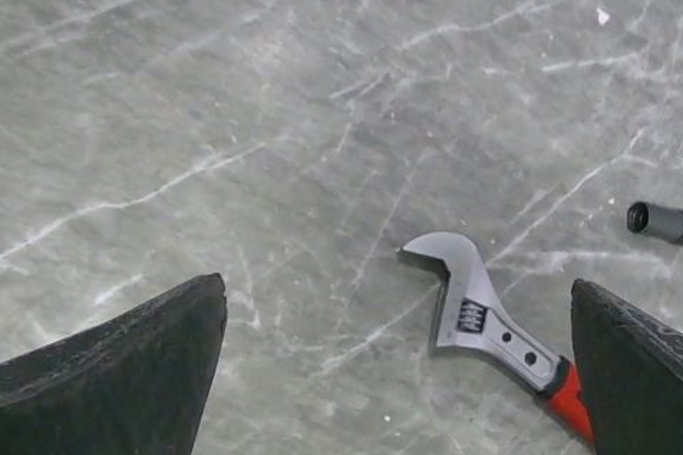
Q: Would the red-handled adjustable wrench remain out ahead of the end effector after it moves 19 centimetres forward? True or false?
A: False.
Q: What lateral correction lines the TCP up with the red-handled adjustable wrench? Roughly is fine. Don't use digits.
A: Four centimetres to the right.
